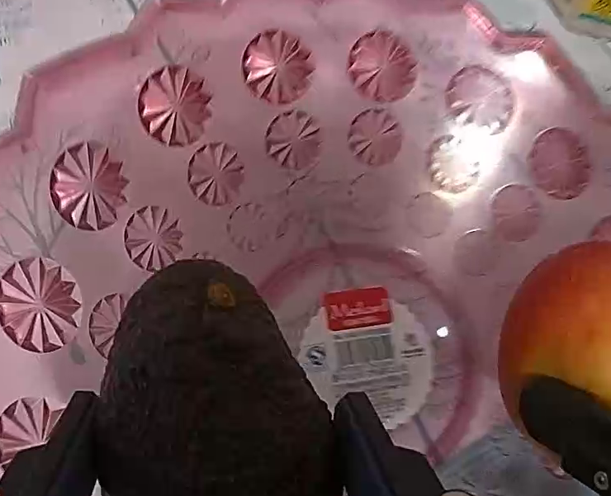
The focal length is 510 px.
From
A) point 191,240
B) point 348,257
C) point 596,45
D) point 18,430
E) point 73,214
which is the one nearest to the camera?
point 18,430

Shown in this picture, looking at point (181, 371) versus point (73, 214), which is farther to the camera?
point (73, 214)

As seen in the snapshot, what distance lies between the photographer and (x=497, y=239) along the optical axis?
0.670 ft

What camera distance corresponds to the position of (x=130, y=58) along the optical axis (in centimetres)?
15.8

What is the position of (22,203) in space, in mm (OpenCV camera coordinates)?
(-84, -14, 135)

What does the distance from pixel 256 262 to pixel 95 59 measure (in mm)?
95

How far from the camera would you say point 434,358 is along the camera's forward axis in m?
0.193

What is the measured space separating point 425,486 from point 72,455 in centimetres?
6.5

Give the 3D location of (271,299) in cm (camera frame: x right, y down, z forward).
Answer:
(-1.3, 1.9, 19.1)

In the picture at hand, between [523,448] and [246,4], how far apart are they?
0.646ft

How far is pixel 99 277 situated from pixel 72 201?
26 millimetres

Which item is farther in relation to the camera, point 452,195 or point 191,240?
point 452,195

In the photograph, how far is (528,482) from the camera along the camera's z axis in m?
0.165

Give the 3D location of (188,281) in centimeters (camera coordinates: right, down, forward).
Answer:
(-2.2, 0.6, 9.3)

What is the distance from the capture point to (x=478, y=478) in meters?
0.171

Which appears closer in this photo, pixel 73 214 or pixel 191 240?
pixel 73 214

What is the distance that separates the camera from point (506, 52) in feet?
0.620

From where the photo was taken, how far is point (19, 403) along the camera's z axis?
4.70 inches

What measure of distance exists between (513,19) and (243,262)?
0.252 meters

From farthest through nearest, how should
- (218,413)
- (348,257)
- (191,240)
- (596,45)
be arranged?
(596,45) > (348,257) > (191,240) > (218,413)

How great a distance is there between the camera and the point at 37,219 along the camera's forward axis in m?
0.139

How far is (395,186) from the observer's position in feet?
0.682

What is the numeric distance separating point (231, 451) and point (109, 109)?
122 millimetres
